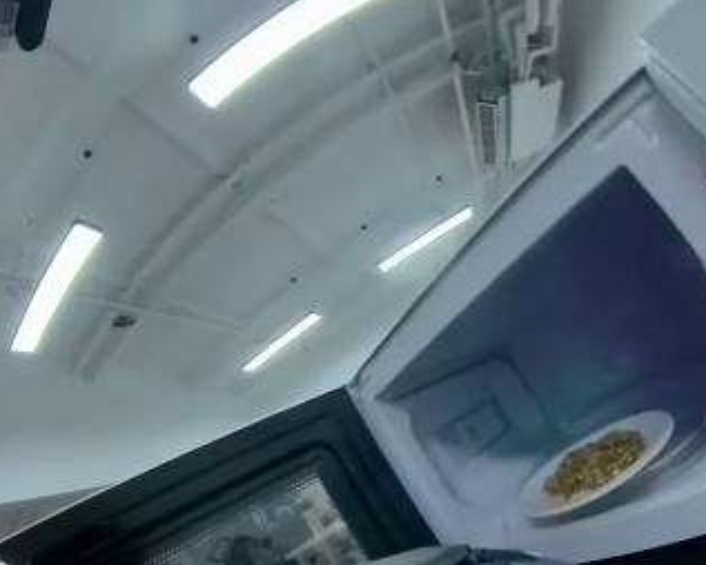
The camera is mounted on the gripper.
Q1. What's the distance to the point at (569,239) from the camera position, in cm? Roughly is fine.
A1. 18

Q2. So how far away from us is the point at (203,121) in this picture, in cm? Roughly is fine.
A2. 258

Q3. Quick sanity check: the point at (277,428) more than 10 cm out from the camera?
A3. Yes

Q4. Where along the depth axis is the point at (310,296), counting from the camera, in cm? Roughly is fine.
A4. 457

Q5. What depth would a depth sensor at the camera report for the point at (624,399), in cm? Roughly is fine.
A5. 32

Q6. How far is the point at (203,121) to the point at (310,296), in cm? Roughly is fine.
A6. 249

